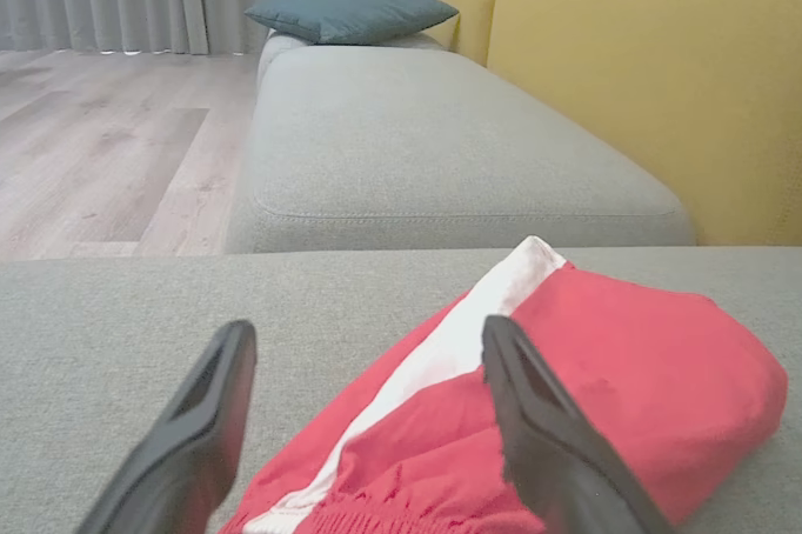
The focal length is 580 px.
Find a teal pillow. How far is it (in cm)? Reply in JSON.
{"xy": [352, 12], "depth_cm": 160.0}
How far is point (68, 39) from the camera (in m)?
3.418
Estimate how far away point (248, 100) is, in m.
2.487
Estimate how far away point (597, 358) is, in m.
0.302
